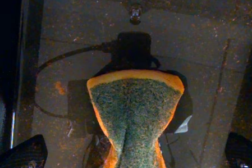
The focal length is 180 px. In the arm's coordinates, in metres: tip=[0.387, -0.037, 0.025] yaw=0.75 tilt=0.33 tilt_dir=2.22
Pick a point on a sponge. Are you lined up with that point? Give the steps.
Sponge: at (134, 118)
Where the gripper would land: (135, 140)
Gap right in the image ≈ -0.001 m
Gap up in the image ≈ 0.012 m
Image right, in the arm's axes = (cos(yaw), sin(yaw)) = (cos(0.75), sin(0.75)) = (0.732, 0.682)
Image up, in the arm's axes = (-sin(yaw), cos(yaw)) = (-0.682, 0.732)
Move = gap right * image right + gap up * image up = -0.001 * (0.732, 0.682) + 0.012 * (-0.682, 0.732) = (-0.009, 0.008) m
Target = tip + move = (0.387, -0.037) + (-0.009, 0.008) = (0.378, -0.029) m
Distance to move = sqrt((-0.009)^2 + 0.008^2) = 0.012 m
Lined up (within 0.02 m)? 0.012 < 0.02, so yes
